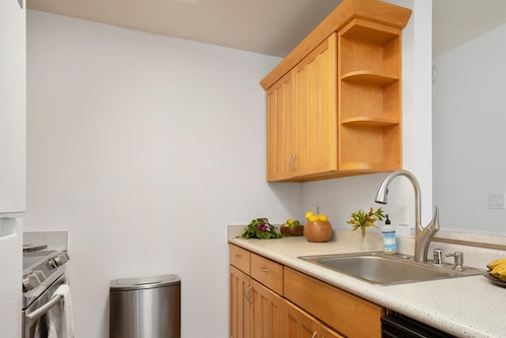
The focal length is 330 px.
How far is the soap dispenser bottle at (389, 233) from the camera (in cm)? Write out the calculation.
Opposite edges: (387, 214), (390, 253)
True size: about 20.3 cm
Size in the image = sqrt((390 - 387)^2 + (253 - 214)^2) = 39 px
Distance from the camera = focal length * true size / size in the image = 330 * 20.3 / 39 = 171.8 cm
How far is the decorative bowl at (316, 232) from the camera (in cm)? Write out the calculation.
Opposite edges: (303, 232), (333, 232)
True size: about 20.6 cm
Size in the image = 333 - 303 = 30 px
Distance from the camera = focal length * true size / size in the image = 330 * 20.6 / 30 = 226.6 cm
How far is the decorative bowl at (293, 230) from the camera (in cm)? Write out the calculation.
Opposite edges: (280, 230), (303, 230)
True size: about 19.0 cm
Size in the image = 303 - 280 = 23 px
Distance from the camera = focal length * true size / size in the image = 330 * 19.0 / 23 = 272.6 cm
